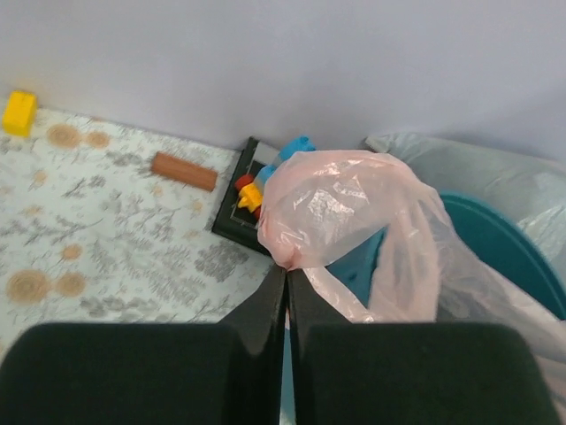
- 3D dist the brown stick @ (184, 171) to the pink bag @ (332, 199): 0.426 meters
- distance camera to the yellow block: 0.465 meters
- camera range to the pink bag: 0.150 meters
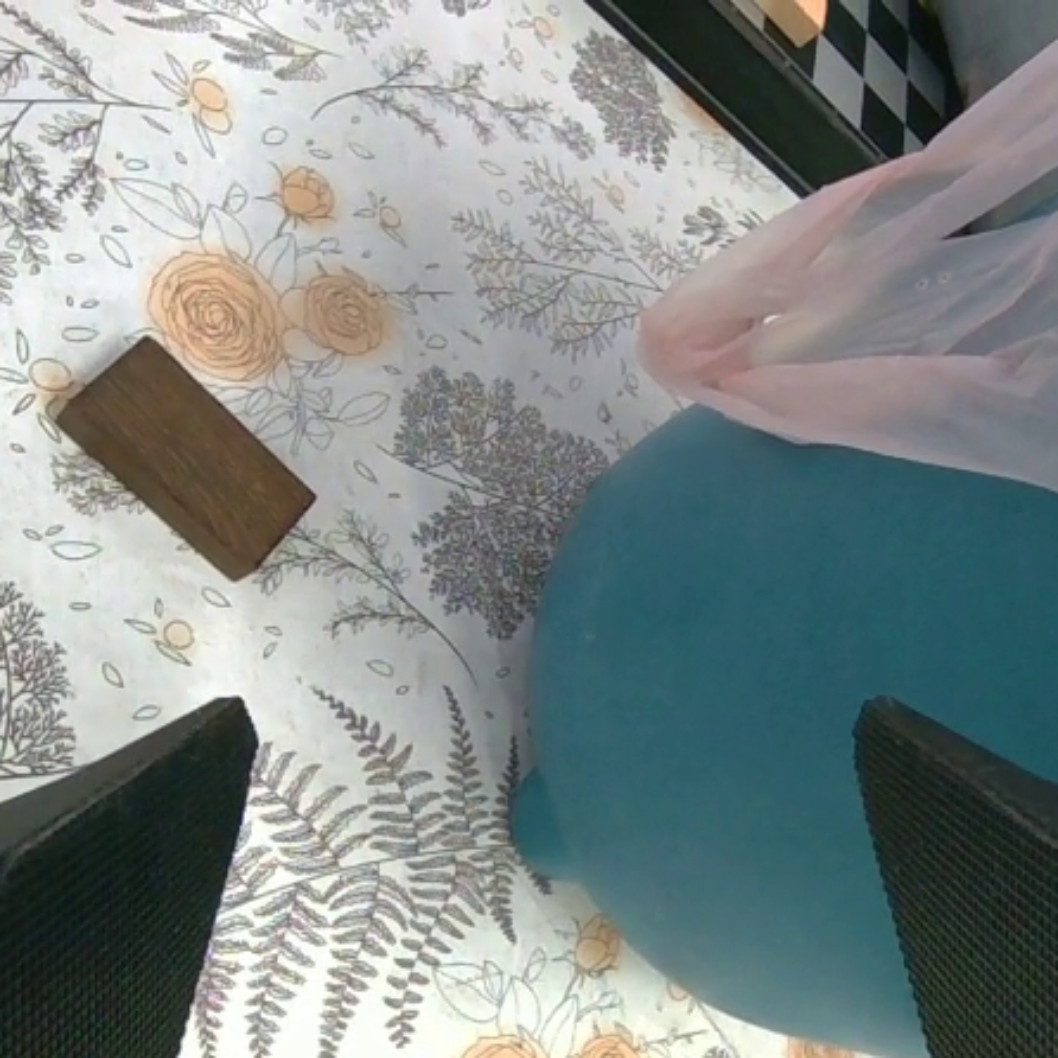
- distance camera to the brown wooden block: 0.256 meters
